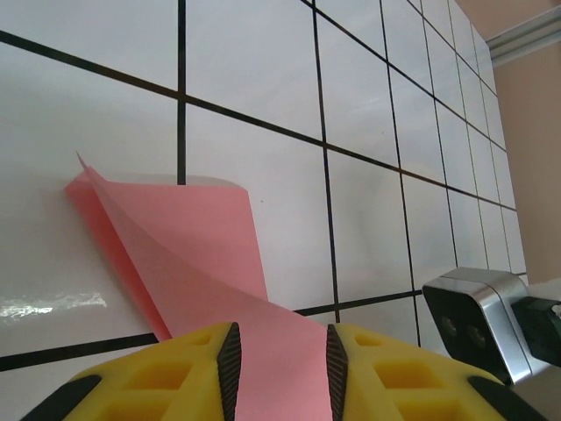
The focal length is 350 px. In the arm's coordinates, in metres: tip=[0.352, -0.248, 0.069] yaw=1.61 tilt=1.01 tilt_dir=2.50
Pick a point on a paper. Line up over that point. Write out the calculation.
Paper: pixel (180, 243)
Going straight down, the gripper lands at: (176, 328)
Offset right in the image ≈ -0.002 m
Offset up in the image ≈ 0.033 m
Image right, in the arm's axes = (cos(yaw), sin(yaw)) = (cos(1.61), sin(1.61)) = (-0.039, 0.999)
Image up, in the arm's axes = (-sin(yaw), cos(yaw)) = (-0.999, -0.039)
Move = offset right × image right + offset up × image up = -0.002 × (-0.039, 0.999) + 0.033 × (-0.999, -0.039) = (-0.033, -0.003) m
Goal = tip + move = (0.352, -0.248) + (-0.033, -0.003) = (0.319, -0.251) m
Distance to move = √((-0.033)² + (-0.003)²) = 0.033 m
Lined up before moving (within 0.02 m)? 0.033 ≥ 0.02, so no
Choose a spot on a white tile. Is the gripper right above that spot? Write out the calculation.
White tile: pixel (252, 67)
Going straight down, the gripper lands at: (176, 328)
Offset right in the image ≈ 0.031 m
Offset up in the image ≈ 0.132 m
Image right, in the arm's axes = (cos(yaw), sin(yaw)) = (cos(1.61), sin(1.61)) = (-0.039, 0.999)
Image up, in the arm's axes = (-sin(yaw), cos(yaw)) = (-0.999, -0.039)
Move = offset right × image right + offset up × image up = 0.031 × (-0.039, 0.999) + 0.132 × (-0.999, -0.039) = (-0.133, 0.026) m
Goal = tip + move = (0.352, -0.248) + (-0.133, 0.026) = (0.219, -0.222) m
Distance to move = √((-0.133)² + 0.026²) = 0.136 m
Lined up (within 0.02 m)? 0.136 ≥ 0.02, so no
